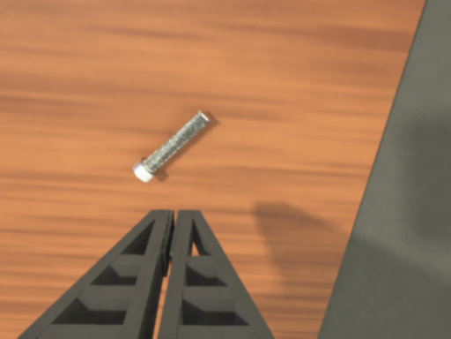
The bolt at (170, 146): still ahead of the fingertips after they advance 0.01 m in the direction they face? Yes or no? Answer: Yes
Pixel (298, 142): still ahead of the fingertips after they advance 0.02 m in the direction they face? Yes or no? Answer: Yes
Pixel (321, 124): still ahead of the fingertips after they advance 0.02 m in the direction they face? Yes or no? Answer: Yes
